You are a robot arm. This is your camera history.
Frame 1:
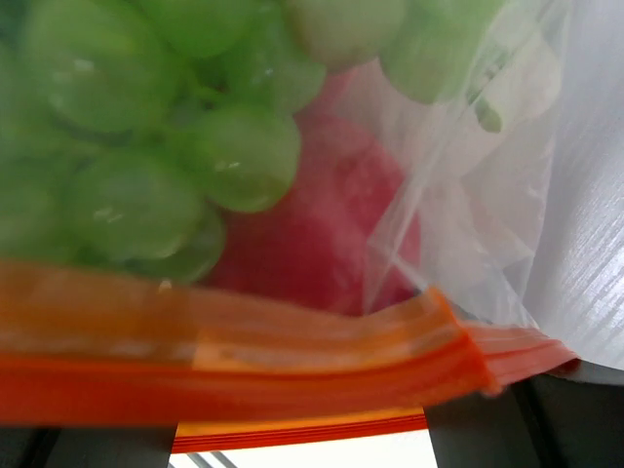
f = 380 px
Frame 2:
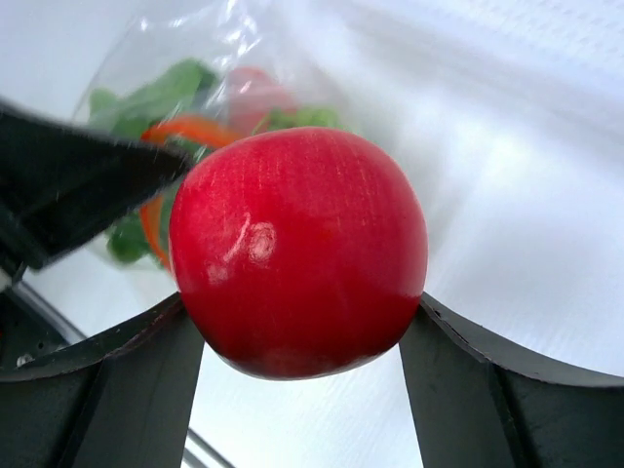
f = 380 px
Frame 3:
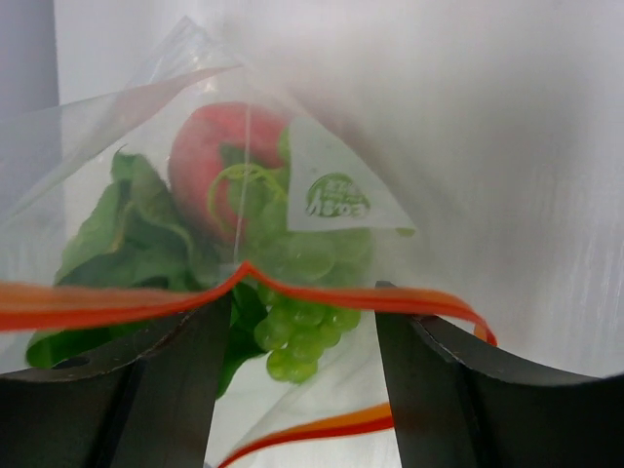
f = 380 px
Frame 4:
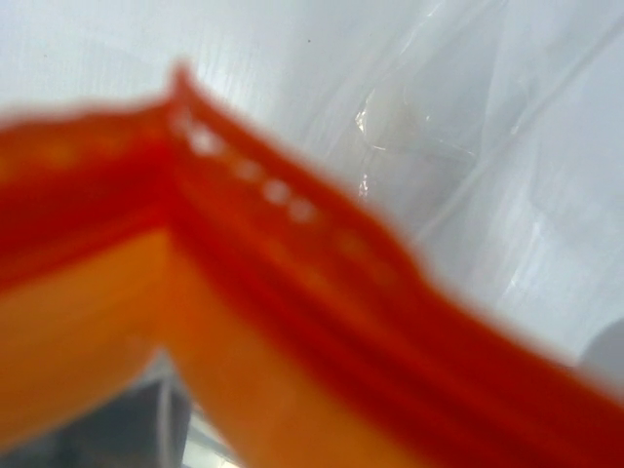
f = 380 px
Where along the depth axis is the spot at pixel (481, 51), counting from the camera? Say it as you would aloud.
Fourteen centimetres
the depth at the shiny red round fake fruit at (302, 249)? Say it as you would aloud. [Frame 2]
Nine centimetres
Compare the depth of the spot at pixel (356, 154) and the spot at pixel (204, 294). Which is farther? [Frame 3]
The spot at pixel (356, 154)
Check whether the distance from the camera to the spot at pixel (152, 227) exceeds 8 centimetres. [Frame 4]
Yes
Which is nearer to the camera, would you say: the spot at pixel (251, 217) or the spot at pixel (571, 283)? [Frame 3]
The spot at pixel (571, 283)
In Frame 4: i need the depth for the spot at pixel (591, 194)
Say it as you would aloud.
Fifteen centimetres
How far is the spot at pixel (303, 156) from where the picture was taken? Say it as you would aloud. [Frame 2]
Ten centimetres
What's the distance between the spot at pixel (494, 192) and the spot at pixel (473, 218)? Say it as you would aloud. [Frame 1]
One centimetre
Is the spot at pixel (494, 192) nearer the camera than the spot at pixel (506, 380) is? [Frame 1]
No
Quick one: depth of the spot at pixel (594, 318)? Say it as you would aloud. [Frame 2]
Twenty-five centimetres
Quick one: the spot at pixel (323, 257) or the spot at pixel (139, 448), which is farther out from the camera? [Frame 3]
The spot at pixel (323, 257)
